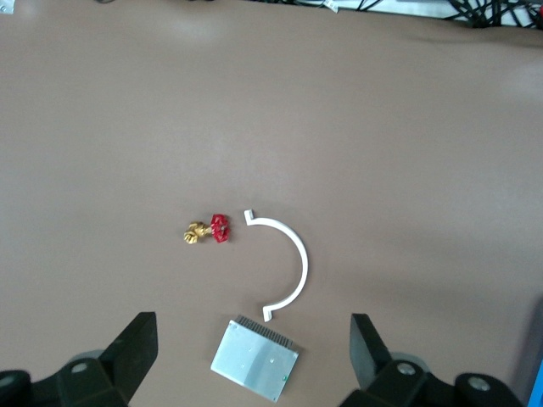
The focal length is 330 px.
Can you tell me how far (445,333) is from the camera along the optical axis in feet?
1.810

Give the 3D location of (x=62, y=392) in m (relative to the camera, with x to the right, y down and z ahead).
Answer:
(-0.061, 0.053, 0.094)

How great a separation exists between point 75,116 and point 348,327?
2.153 feet

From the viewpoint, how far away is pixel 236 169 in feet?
1.959

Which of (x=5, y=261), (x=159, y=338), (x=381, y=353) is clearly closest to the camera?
(x=381, y=353)

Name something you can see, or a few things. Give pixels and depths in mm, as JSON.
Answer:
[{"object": "white curved bracket", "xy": [305, 263], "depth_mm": 568}, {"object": "grey metal box", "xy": [254, 359], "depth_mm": 565}, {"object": "red-handled valve", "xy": [209, 230], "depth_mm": 585}]

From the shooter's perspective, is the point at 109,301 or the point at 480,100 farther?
the point at 109,301

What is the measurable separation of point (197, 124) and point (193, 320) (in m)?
0.369

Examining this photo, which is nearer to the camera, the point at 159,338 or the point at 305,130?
the point at 305,130

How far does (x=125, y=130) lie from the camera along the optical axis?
24.71 inches

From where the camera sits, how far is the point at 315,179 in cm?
57.6

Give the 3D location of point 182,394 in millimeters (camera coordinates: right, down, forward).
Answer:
(-176, 361, 628)

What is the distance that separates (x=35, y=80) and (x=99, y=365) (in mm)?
756

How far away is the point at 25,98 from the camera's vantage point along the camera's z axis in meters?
0.659

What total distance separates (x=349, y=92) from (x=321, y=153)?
4.44 inches

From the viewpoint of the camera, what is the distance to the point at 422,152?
1.797 feet

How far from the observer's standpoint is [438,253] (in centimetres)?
54.9

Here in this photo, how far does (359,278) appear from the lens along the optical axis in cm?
57.0
